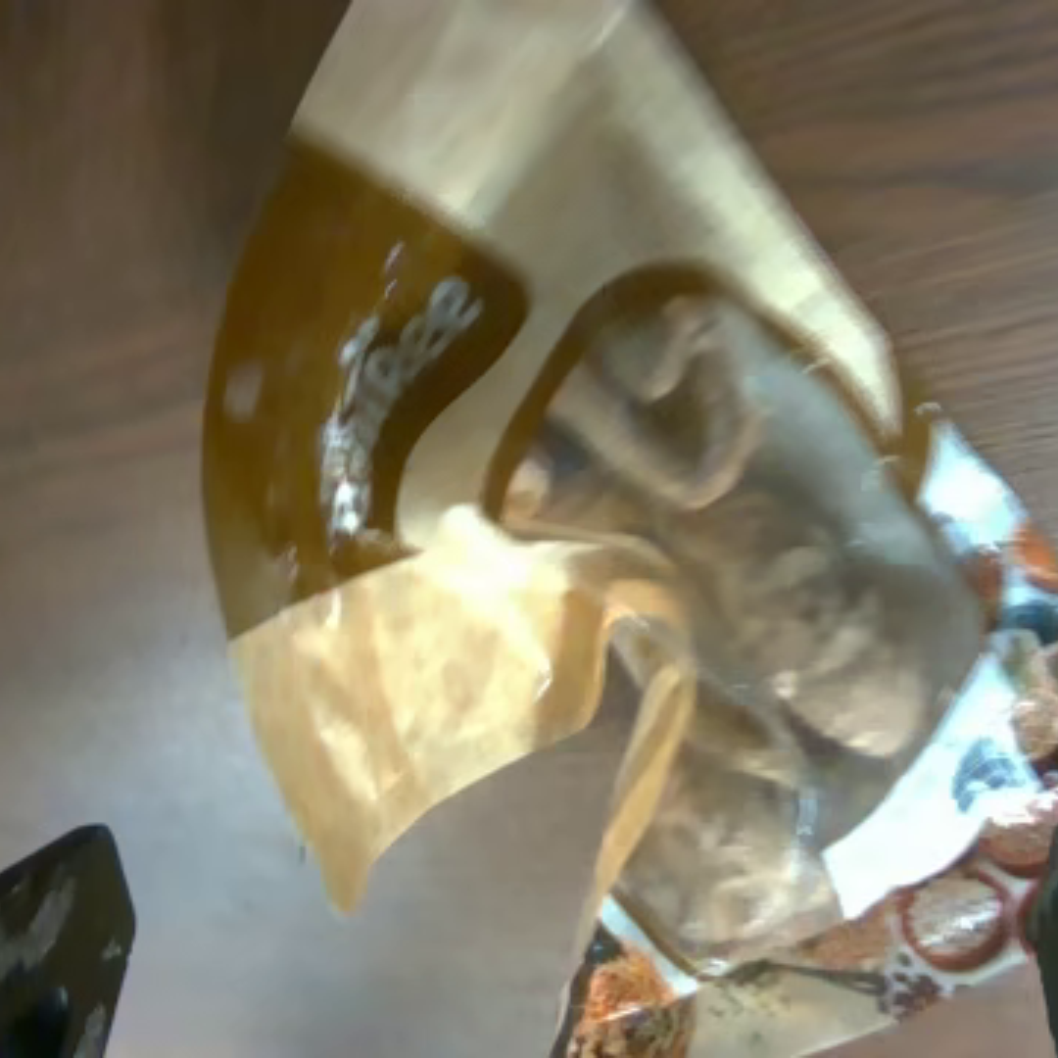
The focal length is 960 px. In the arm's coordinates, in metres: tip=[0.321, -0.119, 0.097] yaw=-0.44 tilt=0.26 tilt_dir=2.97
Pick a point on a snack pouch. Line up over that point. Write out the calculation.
Snack pouch: pixel (586, 465)
Going straight down, the gripper lands at: (706, 538)
Error right in the image ≈ -0.019 m
Error up in the image ≈ 0.011 m
Image right, in the arm's axes = (cos(yaw), sin(yaw)) = (cos(-0.44), sin(-0.44)) = (0.905, -0.426)
Image up, in the arm's axes = (-sin(yaw), cos(yaw)) = (0.426, 0.905)
Move = error right · image right + error up · image up = -0.019 · (0.905, -0.426) + 0.011 · (0.426, 0.905) = (-0.013, 0.018) m
Goal = tip + move = (0.321, -0.119) + (-0.013, 0.018) = (0.308, -0.101) m
Distance to move = √((-0.013)² + 0.018²) = 0.022 m
Lined up already (within 0.02 m)? 0.022 ≥ 0.02, so no
